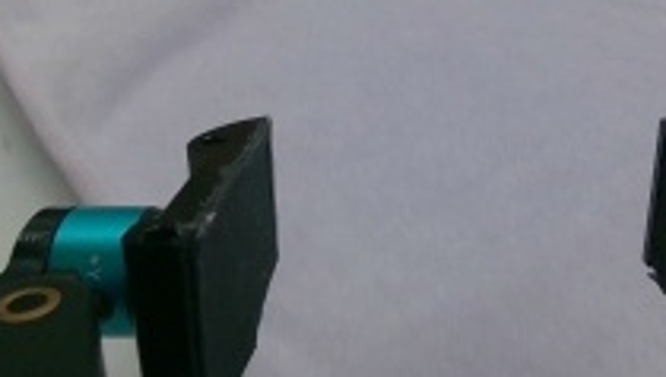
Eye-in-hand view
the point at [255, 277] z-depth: 9.0 cm.
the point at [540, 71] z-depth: 25.2 cm.
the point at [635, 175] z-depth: 21.9 cm.
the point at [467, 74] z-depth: 24.6 cm.
